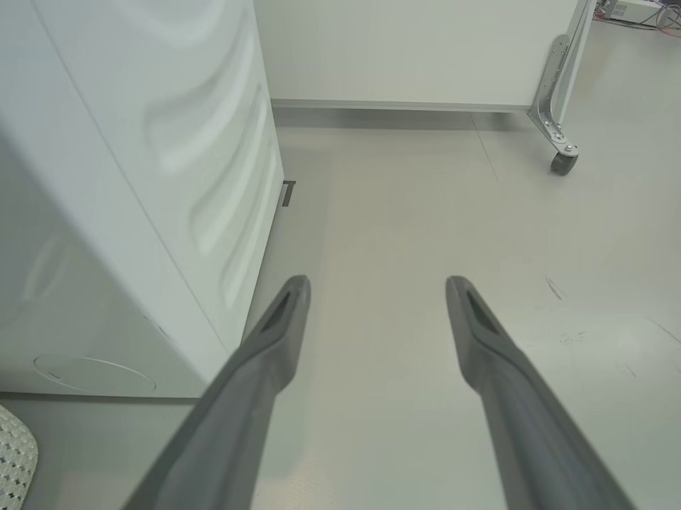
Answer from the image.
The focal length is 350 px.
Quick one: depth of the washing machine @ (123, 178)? The washing machine @ (123, 178) sits 231 mm from the camera.
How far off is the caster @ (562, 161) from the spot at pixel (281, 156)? distance from the spot at pixel (281, 156) to the caster @ (562, 161) is roughly 605 mm
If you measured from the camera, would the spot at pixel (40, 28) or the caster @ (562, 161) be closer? From the camera's viewpoint, the closer of the spot at pixel (40, 28) and the caster @ (562, 161) is the spot at pixel (40, 28).
